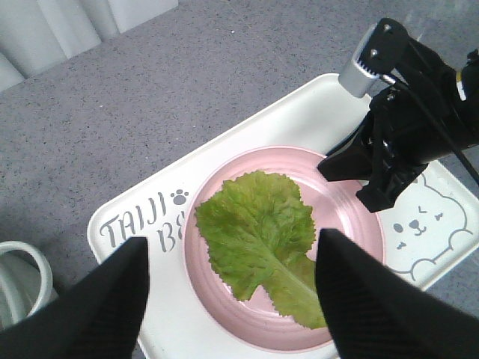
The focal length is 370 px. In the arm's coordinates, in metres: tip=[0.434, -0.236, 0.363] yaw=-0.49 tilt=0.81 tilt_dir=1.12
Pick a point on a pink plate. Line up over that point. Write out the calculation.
Pink plate: pixel (251, 321)
Going straight down, the gripper lands at: (235, 309)
Gap right in the picture ~ 0.016 m
Gap up in the picture ~ -0.012 m
Picture right, in the arm's axes = (cos(yaw), sin(yaw)) = (cos(-0.49), sin(-0.49)) = (0.882, -0.471)
Picture up, in the arm's axes = (-sin(yaw), cos(yaw)) = (0.471, 0.882)
Move = gap right * picture right + gap up * picture up = 0.016 * (0.882, -0.471) + (-0.012) * (0.471, 0.882) = (0.008, -0.018) m
Target = tip + move = (0.434, -0.236) + (0.008, -0.018) = (0.442, -0.254) m
Distance to move = sqrt(0.008**2 + (-0.018)**2) = 0.01970 m
Lined up to begin with (within 0.02 m)? 0.01970 < 0.02, so yes
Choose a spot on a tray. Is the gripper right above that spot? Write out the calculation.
Tray: pixel (431, 227)
Going straight down, the gripper lands at: (235, 309)
Gap right in the picture ~ 0.213 m
Gap up in the picture ~ 0.082 m
Picture right, in the arm's axes = (cos(yaw), sin(yaw)) = (cos(-0.49), sin(-0.49)) = (0.882, -0.471)
Picture up, in the arm's axes = (-sin(yaw), cos(yaw)) = (0.471, 0.882)
Move = gap right * picture right + gap up * picture up = 0.213 * (0.882, -0.471) + 0.082 * (0.471, 0.882) = (0.226, -0.028) m
Target = tip + move = (0.434, -0.236) + (0.226, -0.028) = (0.660, -0.264) m
Distance to move = sqrt(0.226**2 + (-0.028)**2) = 0.228 m
Lined up (within 0.02 m)? 0.228 >= 0.02, so no
